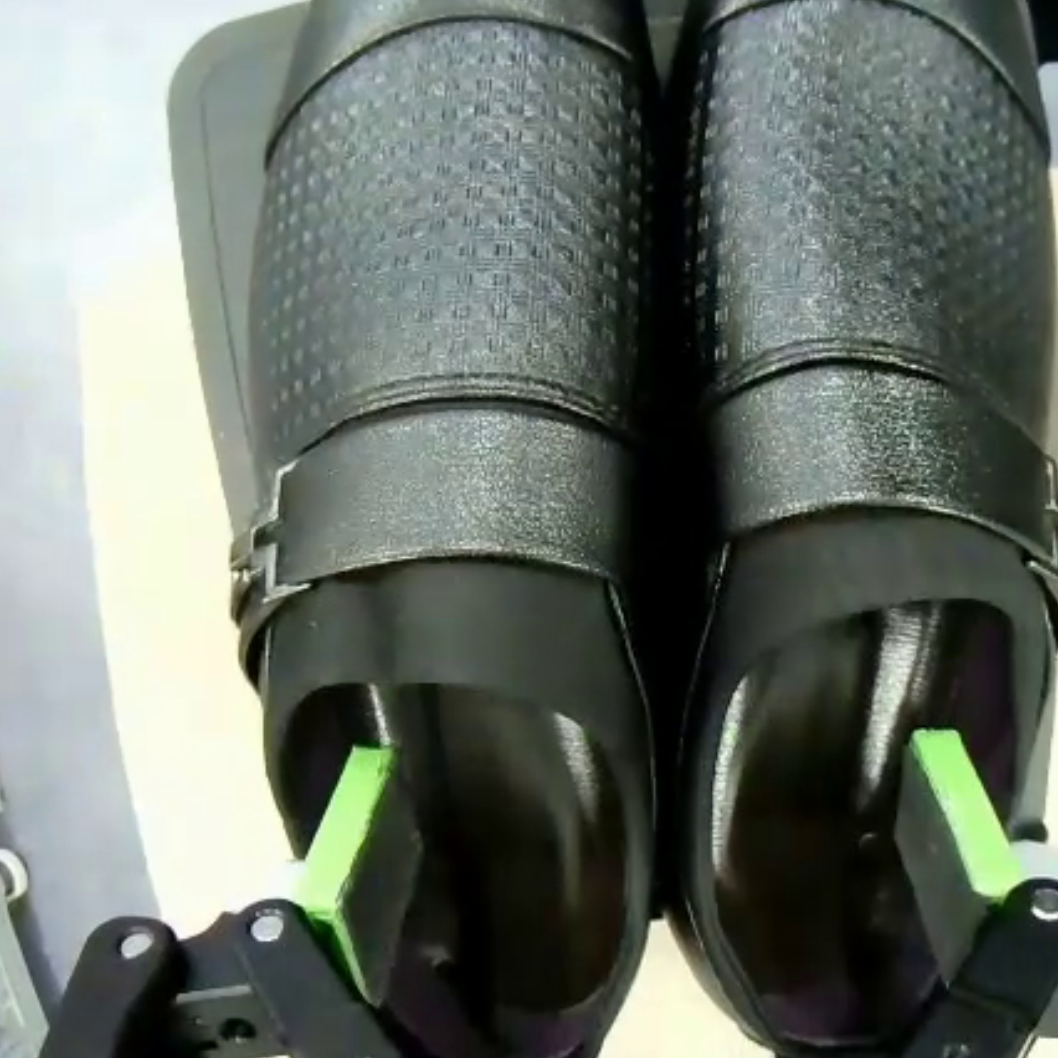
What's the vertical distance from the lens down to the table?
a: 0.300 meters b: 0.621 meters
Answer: a
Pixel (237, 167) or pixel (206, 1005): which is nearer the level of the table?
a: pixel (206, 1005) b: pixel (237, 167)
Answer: b
